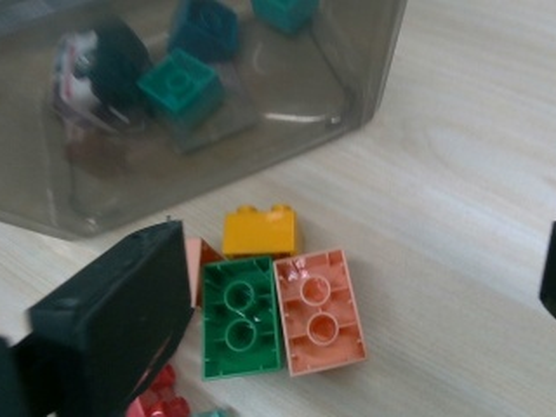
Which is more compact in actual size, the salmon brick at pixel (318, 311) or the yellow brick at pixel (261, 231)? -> the yellow brick
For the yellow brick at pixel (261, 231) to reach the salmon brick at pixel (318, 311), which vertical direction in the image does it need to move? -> down
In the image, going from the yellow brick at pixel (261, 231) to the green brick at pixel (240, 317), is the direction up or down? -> down
